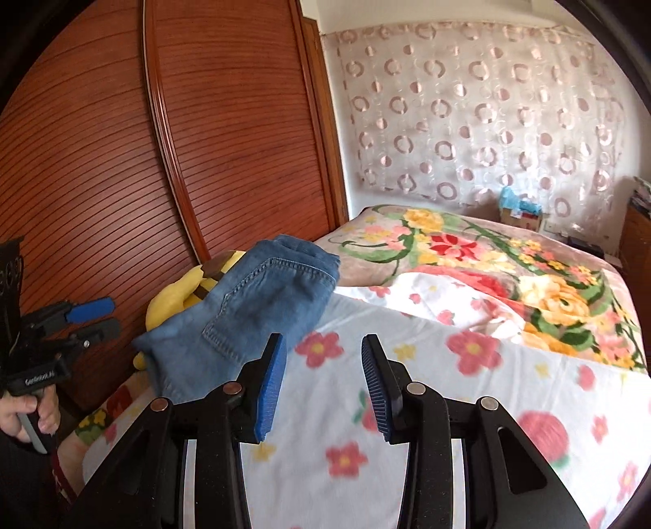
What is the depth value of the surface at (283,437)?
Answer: approx. 24.6 centimeters
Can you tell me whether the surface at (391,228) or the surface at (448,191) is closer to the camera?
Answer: the surface at (391,228)
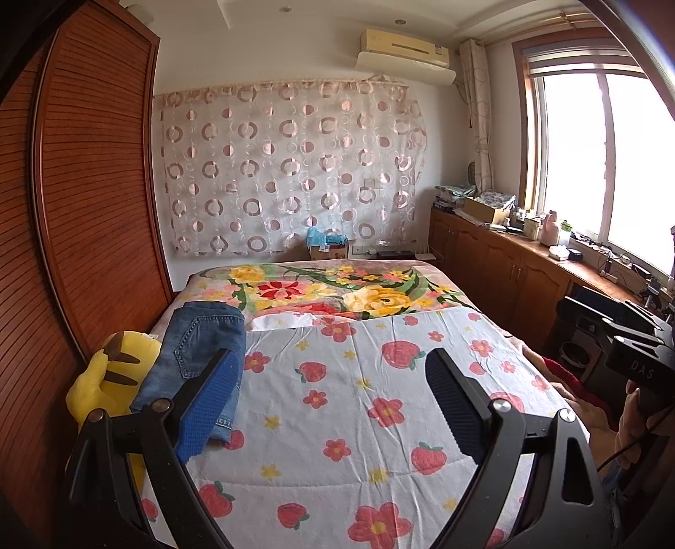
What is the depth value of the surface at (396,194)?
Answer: approx. 200.1 centimeters
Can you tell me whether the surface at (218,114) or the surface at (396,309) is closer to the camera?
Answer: the surface at (396,309)
